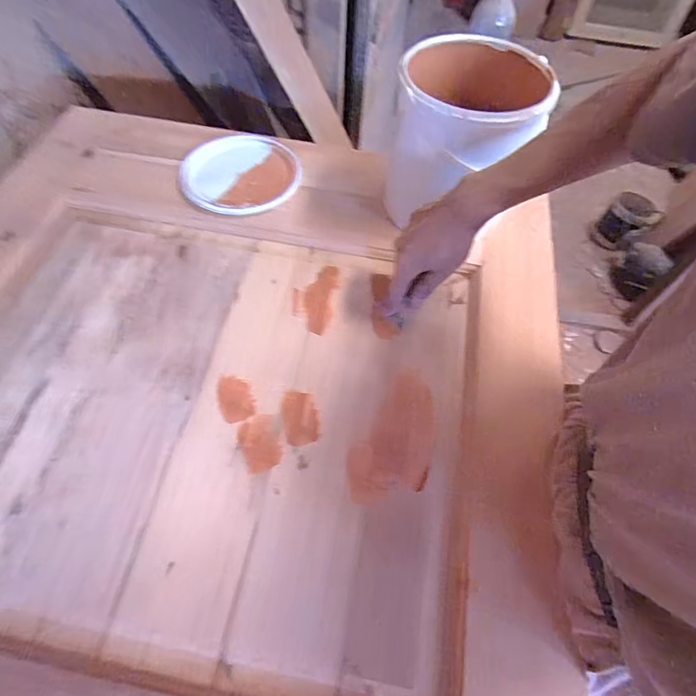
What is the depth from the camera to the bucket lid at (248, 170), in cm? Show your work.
Edge pixels: (178, 174), (302, 174)
Real size parallel to the image plane ≈ 19.1 cm
Size in pixels = 302 - 178 = 124 px
Focal length ≈ 430 px
Depth = focal length * real size / size in pixels = 430 * 19.1 / 124 = 66.2 cm
